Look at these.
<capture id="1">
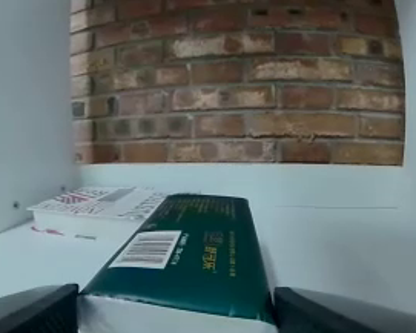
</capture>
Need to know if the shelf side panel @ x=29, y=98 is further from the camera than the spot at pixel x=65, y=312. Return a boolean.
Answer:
true
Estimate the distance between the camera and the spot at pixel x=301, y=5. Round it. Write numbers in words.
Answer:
forty-five centimetres
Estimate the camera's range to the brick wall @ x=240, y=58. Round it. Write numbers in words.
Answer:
forty-eight centimetres
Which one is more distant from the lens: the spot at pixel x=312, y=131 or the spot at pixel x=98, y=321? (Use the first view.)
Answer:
the spot at pixel x=312, y=131
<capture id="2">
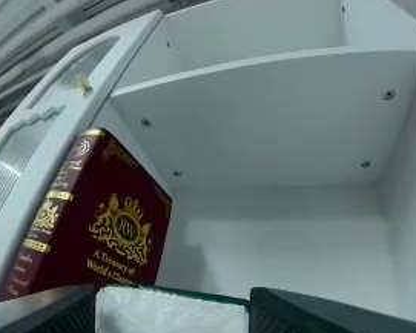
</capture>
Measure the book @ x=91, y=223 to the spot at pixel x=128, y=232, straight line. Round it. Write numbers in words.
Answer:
five centimetres
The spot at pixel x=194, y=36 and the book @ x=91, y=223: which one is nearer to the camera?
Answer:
the book @ x=91, y=223
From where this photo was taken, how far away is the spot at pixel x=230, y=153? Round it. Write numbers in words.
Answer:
thirty-six centimetres
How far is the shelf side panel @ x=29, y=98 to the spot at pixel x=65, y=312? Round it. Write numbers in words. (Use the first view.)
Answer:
forty-two centimetres
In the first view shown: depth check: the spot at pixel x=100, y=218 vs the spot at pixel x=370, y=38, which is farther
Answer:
the spot at pixel x=370, y=38
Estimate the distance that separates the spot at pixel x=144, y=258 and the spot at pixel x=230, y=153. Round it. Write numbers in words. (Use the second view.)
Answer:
twenty centimetres
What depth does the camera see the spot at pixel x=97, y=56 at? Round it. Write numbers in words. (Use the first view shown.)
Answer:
fifty-one centimetres
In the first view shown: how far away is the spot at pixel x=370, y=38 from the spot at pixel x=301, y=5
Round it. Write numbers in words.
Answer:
seventeen centimetres
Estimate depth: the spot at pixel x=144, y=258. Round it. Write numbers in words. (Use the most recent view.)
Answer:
twenty-six centimetres
